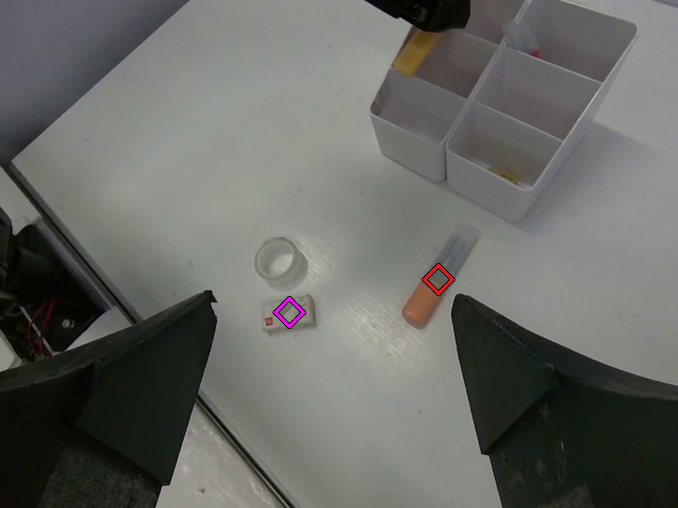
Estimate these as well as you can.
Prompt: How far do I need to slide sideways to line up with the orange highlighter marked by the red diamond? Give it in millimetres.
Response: 95 millimeters right.

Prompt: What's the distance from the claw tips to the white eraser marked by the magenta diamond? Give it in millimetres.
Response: 291 millimeters.

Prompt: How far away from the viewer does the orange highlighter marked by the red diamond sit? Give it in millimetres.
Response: 418 millimeters.

